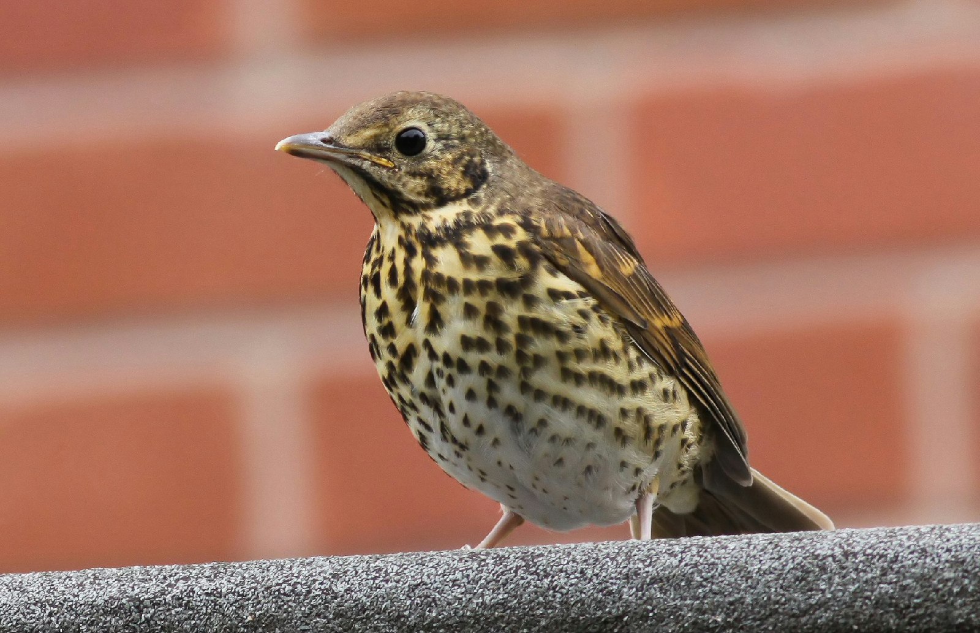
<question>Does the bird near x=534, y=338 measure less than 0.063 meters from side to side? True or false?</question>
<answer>False</answer>
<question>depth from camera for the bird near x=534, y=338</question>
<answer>54.6 centimeters</answer>
